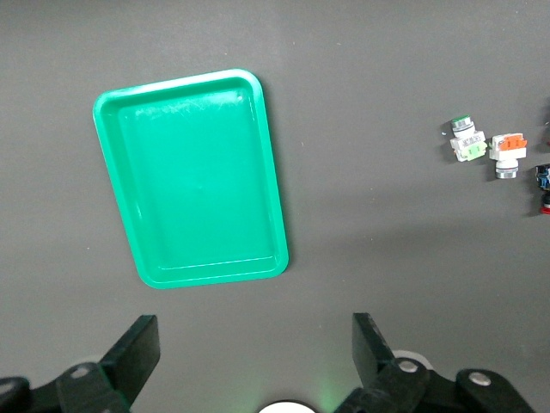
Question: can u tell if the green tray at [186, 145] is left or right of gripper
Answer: left

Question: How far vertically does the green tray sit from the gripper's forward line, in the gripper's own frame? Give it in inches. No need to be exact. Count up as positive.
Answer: 5

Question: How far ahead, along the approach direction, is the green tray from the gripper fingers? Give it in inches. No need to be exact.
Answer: 15

